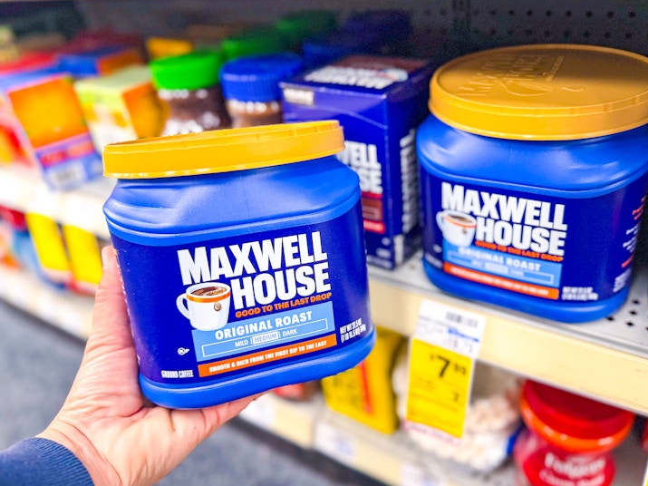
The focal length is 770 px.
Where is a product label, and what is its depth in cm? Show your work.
Position in the image: (246, 300)
Endpoints: (131, 318), (365, 280)
Span in pixels = √((365 − 131)² + (318 − 280)²) = 237 px
True span ≈ 15.6 cm
Depth = focal length × true span / span in pixels = 770 × 15.6 / 237 = 50.7 cm
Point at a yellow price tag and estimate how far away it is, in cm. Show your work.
Position in the image: (439, 387)
Endpoints: (430, 344), (445, 432)
Span in pixels = √((445 − 430)² + (432 − 344)²) = 89 px
True span ≈ 7.4 cm
Depth = focal length × true span / span in pixels = 770 × 7.4 / 89 = 64.0 cm
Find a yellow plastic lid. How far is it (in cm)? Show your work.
Position in the image: (223, 150)
Endpoints: (103, 164), (343, 137)
Span in pixels = √((343 − 103)² + (164 − 137)²) = 242 px
True span ≈ 14.9 cm
Depth = focal length × true span / span in pixels = 770 × 14.9 / 242 = 47.4 cm
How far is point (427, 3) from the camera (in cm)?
76.4
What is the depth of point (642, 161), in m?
0.509
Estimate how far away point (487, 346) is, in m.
0.597
